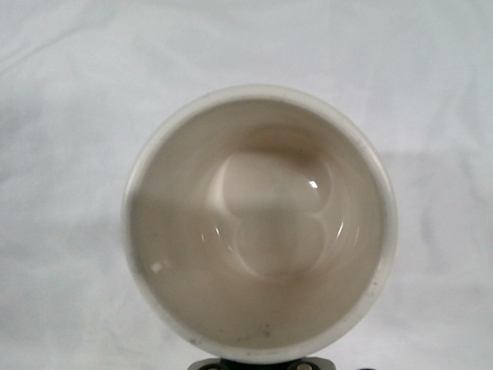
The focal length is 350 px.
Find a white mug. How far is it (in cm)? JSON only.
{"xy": [260, 206], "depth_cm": 19.1}
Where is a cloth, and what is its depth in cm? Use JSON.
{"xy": [457, 87], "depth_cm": 24.3}
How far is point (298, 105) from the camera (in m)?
0.154
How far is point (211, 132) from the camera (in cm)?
15.1
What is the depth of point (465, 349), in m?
0.255
